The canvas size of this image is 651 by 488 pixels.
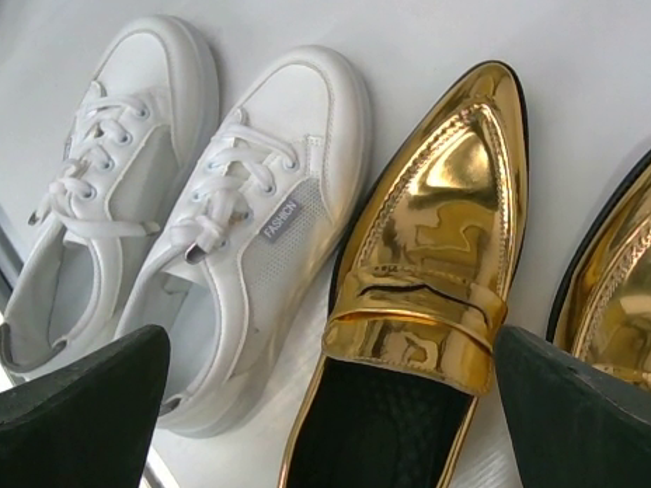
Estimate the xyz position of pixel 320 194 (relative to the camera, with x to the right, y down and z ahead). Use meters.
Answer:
(-0.002, -0.027, 0.305)

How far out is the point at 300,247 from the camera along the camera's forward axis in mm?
302

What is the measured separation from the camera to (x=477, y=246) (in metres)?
0.271

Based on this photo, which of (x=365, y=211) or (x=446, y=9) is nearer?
(x=365, y=211)

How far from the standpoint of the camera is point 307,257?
30.8cm

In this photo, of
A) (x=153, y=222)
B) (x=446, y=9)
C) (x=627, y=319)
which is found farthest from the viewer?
(x=446, y=9)

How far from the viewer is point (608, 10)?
1.064ft

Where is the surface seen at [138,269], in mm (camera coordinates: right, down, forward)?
(-105, 15, 310)

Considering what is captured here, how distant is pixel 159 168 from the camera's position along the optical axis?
0.324m

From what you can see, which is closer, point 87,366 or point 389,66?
point 87,366

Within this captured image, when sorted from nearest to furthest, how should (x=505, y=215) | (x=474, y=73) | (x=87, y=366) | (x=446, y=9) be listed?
(x=87, y=366)
(x=505, y=215)
(x=474, y=73)
(x=446, y=9)

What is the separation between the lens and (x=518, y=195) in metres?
0.279

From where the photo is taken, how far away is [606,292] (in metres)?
0.256

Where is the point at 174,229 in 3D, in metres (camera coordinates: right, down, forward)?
(-0.073, -0.007, 0.269)

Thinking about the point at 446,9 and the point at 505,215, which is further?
the point at 446,9

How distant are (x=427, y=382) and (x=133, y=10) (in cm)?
33.3

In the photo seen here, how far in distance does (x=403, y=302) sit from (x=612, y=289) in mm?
101

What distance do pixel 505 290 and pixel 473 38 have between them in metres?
0.169

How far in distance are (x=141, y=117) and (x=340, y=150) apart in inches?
4.56

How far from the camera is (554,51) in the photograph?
1.075ft

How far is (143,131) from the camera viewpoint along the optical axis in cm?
31.8

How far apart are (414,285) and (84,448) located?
0.179m

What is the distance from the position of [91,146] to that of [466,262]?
0.705 feet
